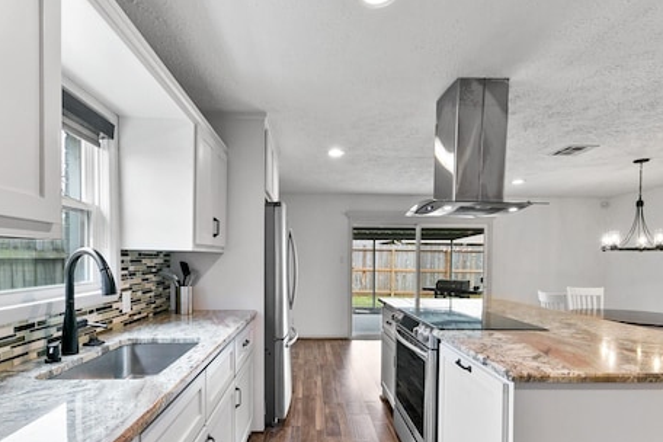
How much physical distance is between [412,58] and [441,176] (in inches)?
32.7

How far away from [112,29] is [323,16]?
0.84 m

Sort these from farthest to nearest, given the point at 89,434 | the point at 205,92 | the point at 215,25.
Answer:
1. the point at 205,92
2. the point at 215,25
3. the point at 89,434

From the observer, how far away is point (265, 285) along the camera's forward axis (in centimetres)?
294

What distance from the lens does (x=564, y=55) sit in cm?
215

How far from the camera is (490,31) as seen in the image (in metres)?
1.91

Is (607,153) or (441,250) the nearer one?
(607,153)

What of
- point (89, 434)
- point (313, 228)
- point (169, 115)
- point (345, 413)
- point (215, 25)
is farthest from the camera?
point (313, 228)

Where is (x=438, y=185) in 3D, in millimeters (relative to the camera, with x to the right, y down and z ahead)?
(715, -230, 2749)

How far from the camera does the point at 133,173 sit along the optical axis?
88.0 inches

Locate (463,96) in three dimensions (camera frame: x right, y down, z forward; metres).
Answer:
(0.77, -0.72, 2.46)

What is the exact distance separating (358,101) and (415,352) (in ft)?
5.46

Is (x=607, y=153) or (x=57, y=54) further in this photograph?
(x=607, y=153)

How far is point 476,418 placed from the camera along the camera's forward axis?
1.65 meters

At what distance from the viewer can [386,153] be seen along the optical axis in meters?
4.10

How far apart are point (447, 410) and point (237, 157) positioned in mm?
2154

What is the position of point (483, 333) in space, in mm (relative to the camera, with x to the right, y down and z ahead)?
(774, 583, 2042)

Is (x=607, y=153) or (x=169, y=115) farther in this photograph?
(x=607, y=153)

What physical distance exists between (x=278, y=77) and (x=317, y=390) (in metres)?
2.84

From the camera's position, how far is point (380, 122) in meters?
3.19

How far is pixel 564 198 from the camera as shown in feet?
22.4

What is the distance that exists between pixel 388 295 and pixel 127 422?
6.05 metres

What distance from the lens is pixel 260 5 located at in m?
1.68
